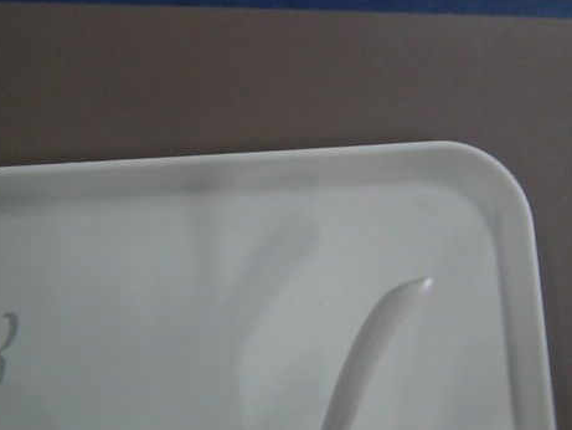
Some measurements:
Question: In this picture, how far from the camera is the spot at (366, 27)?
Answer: About 0.229 meters

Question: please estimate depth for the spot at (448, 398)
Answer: About 0.209 meters

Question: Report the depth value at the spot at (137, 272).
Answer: About 0.203 meters

